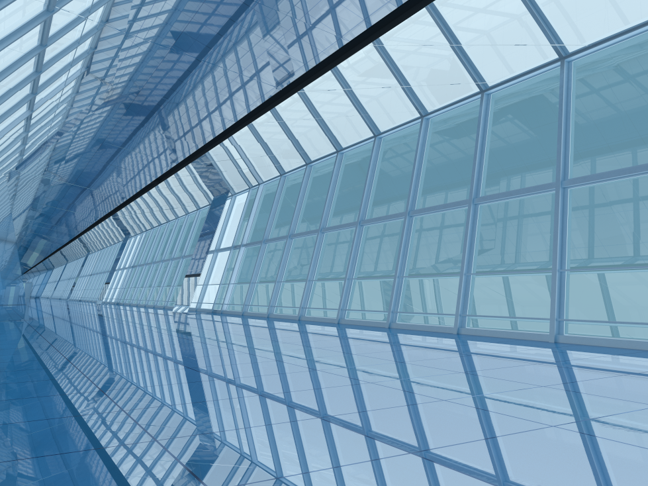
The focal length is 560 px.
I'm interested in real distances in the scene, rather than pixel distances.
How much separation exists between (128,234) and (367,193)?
27.7 metres

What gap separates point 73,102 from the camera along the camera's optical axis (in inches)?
403

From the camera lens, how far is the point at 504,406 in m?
4.23

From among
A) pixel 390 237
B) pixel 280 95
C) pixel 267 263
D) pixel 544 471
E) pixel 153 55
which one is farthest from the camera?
pixel 390 237

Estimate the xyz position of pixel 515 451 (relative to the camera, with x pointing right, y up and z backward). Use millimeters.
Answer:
(936, -971, -3156)

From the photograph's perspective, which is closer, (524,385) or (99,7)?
(524,385)

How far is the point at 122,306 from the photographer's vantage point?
31.5m

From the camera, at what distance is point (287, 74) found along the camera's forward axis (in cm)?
762

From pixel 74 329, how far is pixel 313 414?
10.8m

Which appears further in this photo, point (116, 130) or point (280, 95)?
point (116, 130)

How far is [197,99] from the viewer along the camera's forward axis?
9109mm

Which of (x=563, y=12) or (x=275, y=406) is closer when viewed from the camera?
(x=275, y=406)

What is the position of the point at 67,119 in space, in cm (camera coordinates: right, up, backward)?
(-527, 245, -1131)

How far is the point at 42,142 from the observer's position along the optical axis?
13.4 metres

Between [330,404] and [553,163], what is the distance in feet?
172

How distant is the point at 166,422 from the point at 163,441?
0.50 m

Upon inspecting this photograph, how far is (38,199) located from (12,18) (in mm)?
15942

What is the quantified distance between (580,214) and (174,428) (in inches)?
2113

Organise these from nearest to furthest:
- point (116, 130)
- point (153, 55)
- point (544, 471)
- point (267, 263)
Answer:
1. point (544, 471)
2. point (153, 55)
3. point (116, 130)
4. point (267, 263)

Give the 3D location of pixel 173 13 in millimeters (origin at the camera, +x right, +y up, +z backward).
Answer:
(-1853, 2714, -6396)

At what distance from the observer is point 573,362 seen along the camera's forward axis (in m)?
6.36

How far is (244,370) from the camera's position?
20.6ft

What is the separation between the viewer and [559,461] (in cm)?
299
